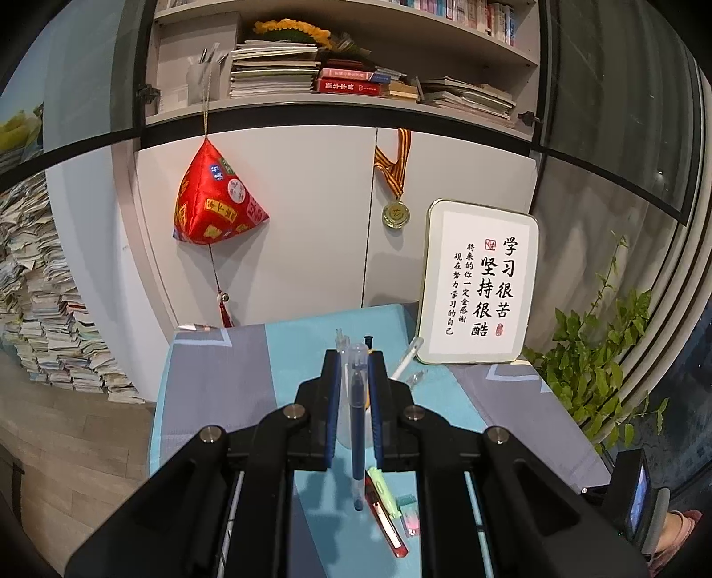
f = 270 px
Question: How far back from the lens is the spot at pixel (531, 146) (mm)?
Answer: 616mm

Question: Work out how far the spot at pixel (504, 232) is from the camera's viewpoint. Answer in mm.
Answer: 360mm

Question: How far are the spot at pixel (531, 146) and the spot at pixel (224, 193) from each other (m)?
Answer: 0.827m

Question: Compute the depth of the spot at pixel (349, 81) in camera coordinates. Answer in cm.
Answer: 43.9cm

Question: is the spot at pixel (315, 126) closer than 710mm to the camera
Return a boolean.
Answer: true

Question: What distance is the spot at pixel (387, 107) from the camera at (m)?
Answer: 0.489m

